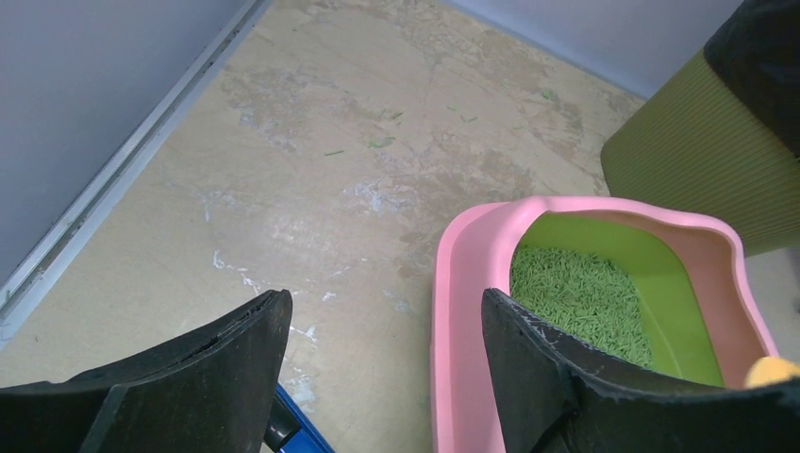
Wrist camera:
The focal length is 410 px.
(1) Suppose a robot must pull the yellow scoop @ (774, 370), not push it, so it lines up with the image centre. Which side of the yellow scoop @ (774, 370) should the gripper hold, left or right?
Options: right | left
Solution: left
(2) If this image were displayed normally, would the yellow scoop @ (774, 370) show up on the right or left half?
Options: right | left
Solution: right
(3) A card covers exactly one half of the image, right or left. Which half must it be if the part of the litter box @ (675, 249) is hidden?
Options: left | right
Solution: right
